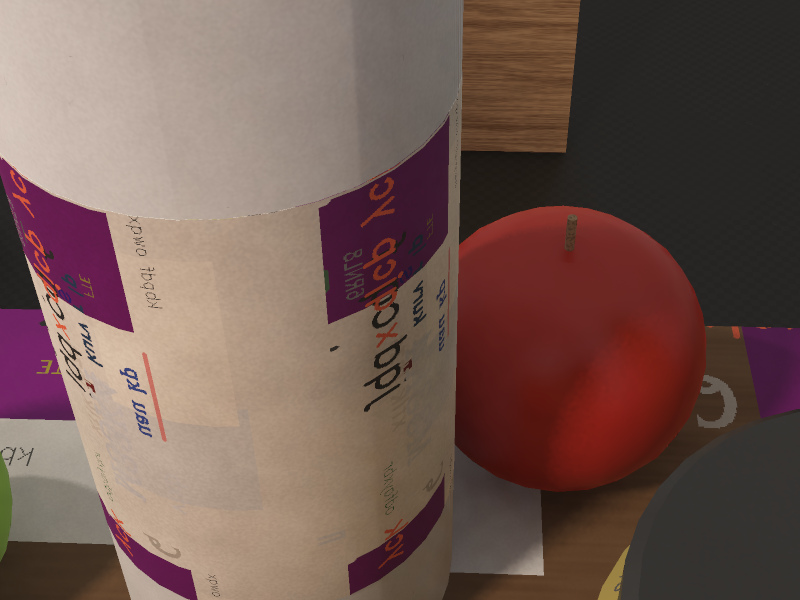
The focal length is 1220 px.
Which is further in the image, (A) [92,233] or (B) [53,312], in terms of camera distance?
(B) [53,312]

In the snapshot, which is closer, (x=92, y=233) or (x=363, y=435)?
(x=92, y=233)

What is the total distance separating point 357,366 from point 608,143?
1574 mm

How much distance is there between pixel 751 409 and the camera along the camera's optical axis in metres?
0.369

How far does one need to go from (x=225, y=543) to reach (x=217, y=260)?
81 millimetres

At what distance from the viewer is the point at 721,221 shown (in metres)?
1.626

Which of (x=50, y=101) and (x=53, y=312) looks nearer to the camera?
(x=50, y=101)

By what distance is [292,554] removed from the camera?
0.856 ft

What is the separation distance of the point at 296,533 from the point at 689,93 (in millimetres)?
1689

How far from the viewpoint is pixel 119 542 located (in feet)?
0.939

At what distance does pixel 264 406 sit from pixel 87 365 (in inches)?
1.41

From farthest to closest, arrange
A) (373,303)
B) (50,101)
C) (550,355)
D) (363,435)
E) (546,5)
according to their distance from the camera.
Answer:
(546,5)
(550,355)
(363,435)
(373,303)
(50,101)

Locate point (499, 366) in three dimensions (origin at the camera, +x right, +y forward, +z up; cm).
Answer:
(2.5, 30.4, -1.7)

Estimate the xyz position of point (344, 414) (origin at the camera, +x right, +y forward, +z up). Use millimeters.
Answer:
(-11, 236, -22)

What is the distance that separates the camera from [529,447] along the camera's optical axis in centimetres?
30.9

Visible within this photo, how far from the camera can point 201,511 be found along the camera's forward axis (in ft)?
0.823

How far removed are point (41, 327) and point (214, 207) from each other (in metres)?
0.224

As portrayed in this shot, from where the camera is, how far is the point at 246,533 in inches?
10.01

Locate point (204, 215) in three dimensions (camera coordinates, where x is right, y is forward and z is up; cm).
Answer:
(-3.1, 19.5, 1.3)

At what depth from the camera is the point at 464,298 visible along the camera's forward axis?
31.4cm

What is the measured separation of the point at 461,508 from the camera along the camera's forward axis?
34.4 cm

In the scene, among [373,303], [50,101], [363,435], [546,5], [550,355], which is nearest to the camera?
[50,101]

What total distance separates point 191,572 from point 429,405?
65 mm
